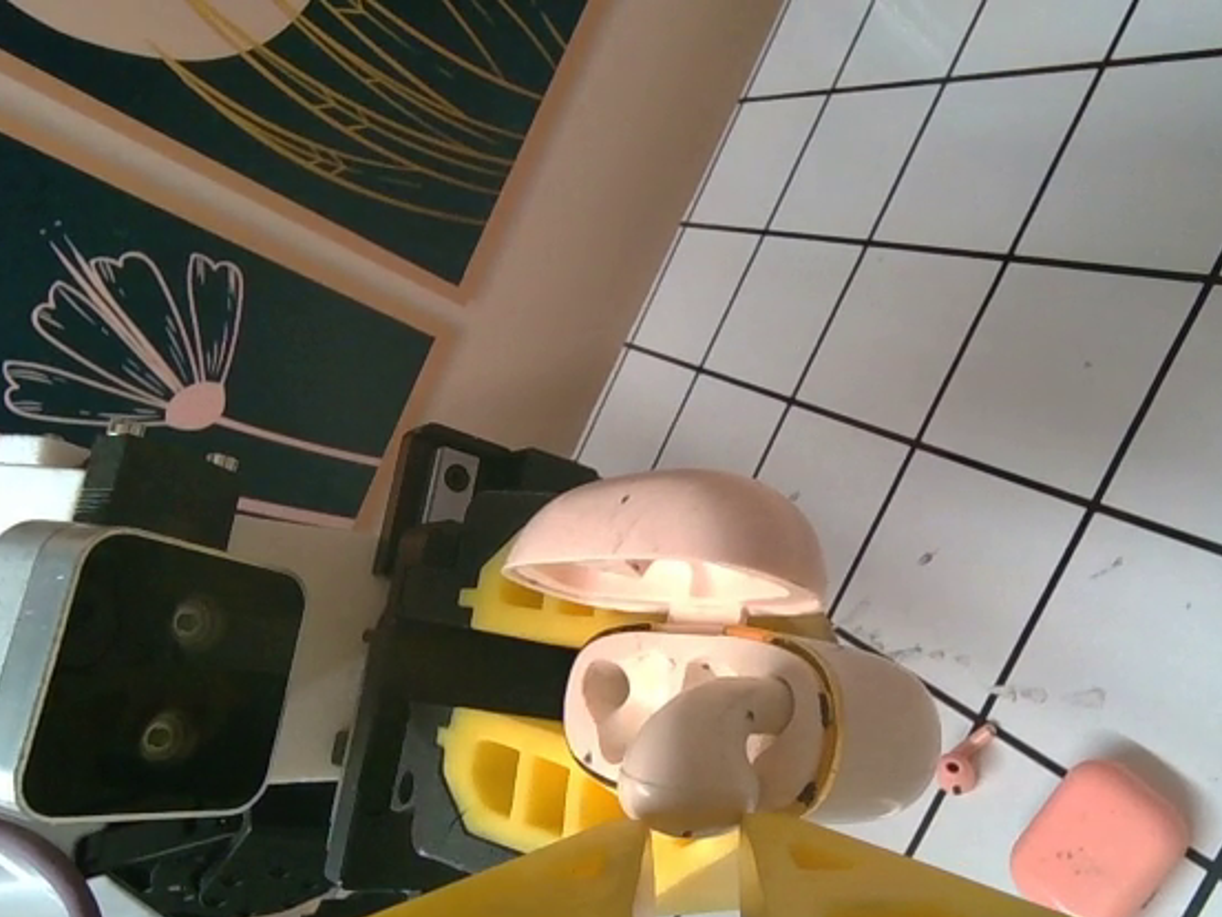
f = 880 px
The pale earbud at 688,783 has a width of 0.5 inches.
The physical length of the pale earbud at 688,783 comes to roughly 0.7 inches.
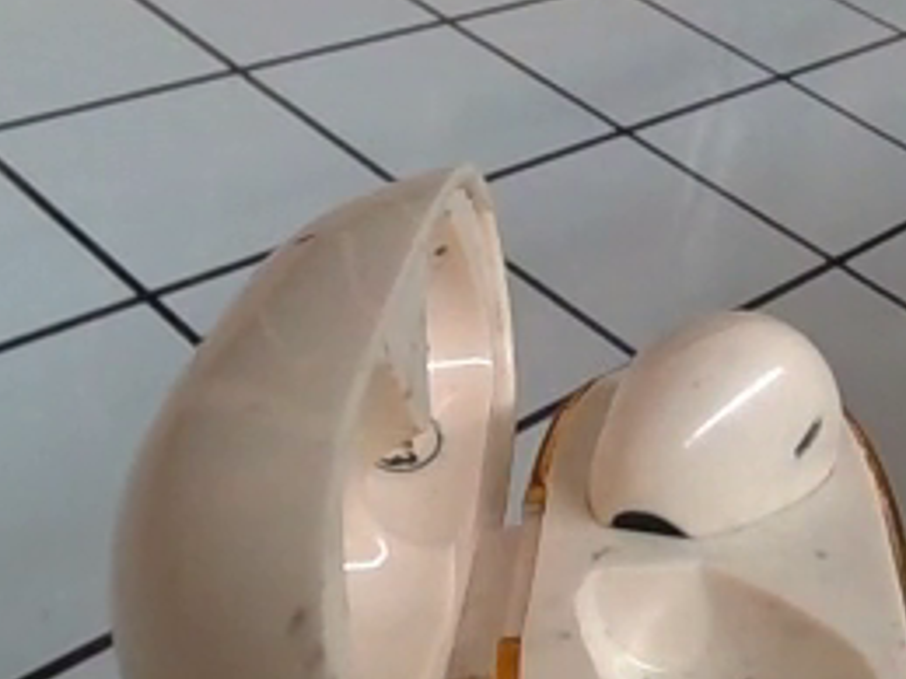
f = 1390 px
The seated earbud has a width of 0.6 inches.
